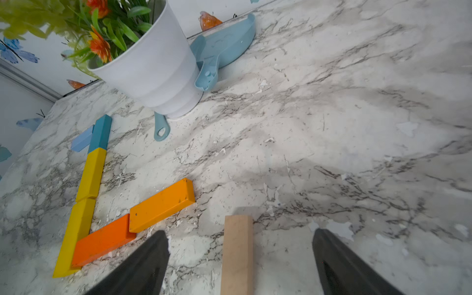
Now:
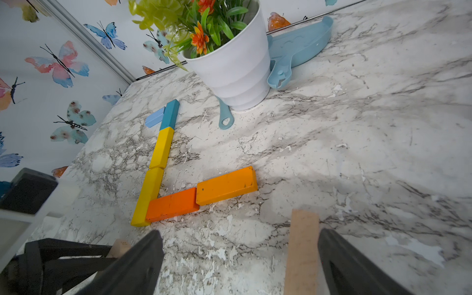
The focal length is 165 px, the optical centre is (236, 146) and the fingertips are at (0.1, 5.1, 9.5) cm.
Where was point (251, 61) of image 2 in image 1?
[169, 64]
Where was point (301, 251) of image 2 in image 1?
[234, 260]
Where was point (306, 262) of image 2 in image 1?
[239, 270]
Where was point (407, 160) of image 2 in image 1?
[322, 145]
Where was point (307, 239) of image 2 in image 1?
[239, 245]
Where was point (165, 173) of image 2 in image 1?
[97, 203]
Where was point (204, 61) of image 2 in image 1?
[111, 70]
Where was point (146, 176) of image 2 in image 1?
[72, 211]
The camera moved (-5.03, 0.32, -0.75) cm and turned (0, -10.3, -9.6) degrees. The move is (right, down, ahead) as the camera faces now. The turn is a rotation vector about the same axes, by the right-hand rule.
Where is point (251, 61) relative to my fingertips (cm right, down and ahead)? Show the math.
Same point in image 1: (169, 64)
Lens distortion: small
Without the rotation = (169, 64) rotated by (0, 10.3, 9.6) degrees = (215, 61)
Shift in x = 215 - 251 = -36 px
Pixels from centre = 215 - 236 = -21 px
Depth = (focal length * move right - pixels from centre * move ahead) / shift = (165 * (-5.03) - (-21) * (-0.75)) / (-36) = (-829.95 - 15.75) / (-36) = -845.7 / (-36) = 23.5 cm
Right of the camera: about 2.0 cm
Down from the camera: about -11.3 cm
From the fingertips = (right, down, depth) - fingertips = (2.0, -11.3, 23.5) - (0.1, 5.1, 9.5) = (1.9, -16.4, 14.0) cm
Would the fingertips close on that exact spot? no
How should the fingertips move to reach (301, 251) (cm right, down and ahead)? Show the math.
Same point in image 1: (234, 260)
Lens distortion: small
Without the rotation = (234, 260) rotated by (0, 10.3, 9.6) degrees = (245, 261)
Shift in x = 245 - 301 = -56 px
Pixels from centre = 245 - 236 = 9 px
Depth = (focal length * move right - pixels from centre * move ahead) / shift = (165 * (-5.03) - 9 * (-0.75)) / (-56) = (-829.95 - (-6.75)) / (-56) = -823.2 / (-56) = 14.7 cm
Right of the camera: about 5.7 cm
Down from the camera: about 8.7 cm
From the fingertips = (right, down, depth) - fingertips = (5.7, 8.7, 14.7) - (0.1, 5.1, 9.5) = (5.6, 3.6, 5.2) cm
Would the fingertips close on that exact spot? no
